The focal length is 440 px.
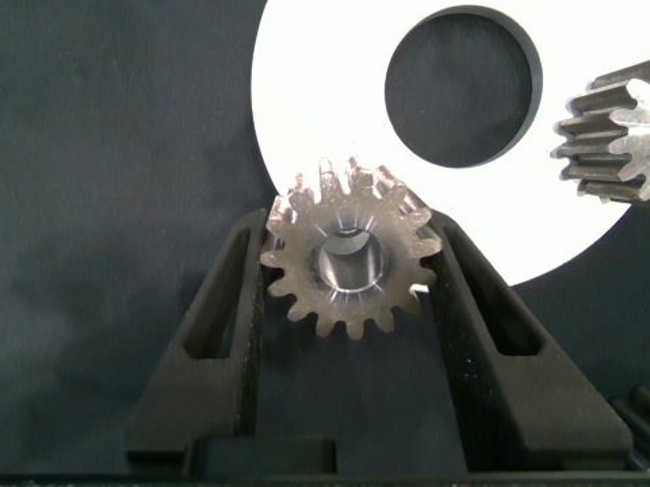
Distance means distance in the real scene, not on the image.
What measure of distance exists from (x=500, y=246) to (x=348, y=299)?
74 millimetres

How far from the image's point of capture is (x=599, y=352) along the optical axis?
6.54 inches

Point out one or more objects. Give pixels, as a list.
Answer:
- white ring plate (310, 81)

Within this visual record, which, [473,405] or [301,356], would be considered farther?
[301,356]

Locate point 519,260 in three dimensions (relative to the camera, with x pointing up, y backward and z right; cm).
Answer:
(-0.6, -15.4, 6.6)

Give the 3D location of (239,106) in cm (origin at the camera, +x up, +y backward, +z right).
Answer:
(4.7, -14.8, -3.0)

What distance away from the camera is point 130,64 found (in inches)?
5.73

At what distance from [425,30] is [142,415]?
138 mm

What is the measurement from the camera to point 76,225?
0.512 feet

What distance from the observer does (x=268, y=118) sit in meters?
0.143

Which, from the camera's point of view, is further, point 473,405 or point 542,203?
point 542,203

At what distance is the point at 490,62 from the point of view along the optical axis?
0.146 meters

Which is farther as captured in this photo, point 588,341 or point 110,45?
point 588,341

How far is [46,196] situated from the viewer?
0.505 ft

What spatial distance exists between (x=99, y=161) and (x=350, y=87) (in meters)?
0.091

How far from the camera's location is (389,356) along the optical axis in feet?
0.545

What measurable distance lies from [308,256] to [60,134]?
0.110 meters

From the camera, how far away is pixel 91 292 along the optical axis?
16.1 cm
